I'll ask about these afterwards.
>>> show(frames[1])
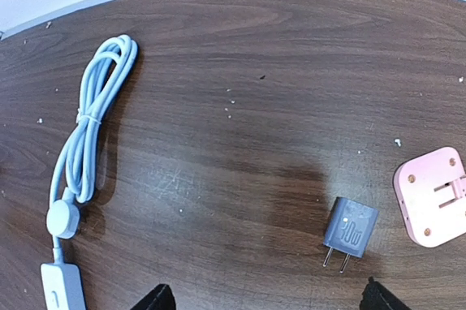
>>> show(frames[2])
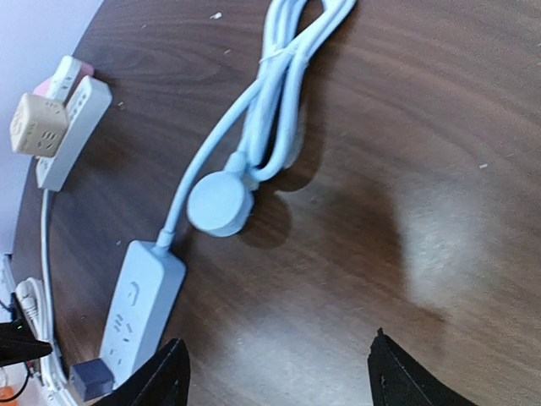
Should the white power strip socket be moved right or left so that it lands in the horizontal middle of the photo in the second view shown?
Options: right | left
right
